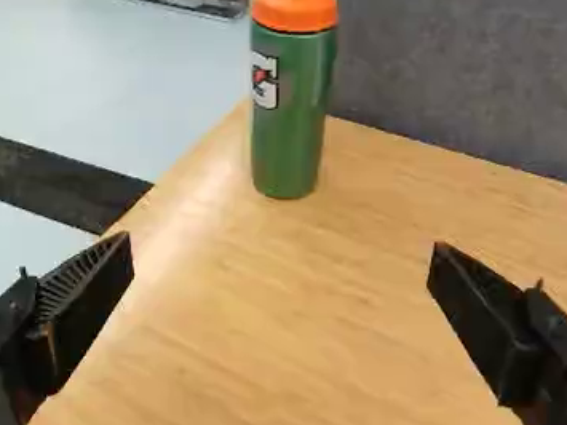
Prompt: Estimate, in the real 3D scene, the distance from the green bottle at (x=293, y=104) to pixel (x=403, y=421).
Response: Around 0.256 m

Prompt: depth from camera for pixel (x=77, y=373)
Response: Around 0.296 m

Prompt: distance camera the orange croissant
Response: Can't see any orange croissant

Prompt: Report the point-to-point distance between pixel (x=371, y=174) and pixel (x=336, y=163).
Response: Around 0.044 m

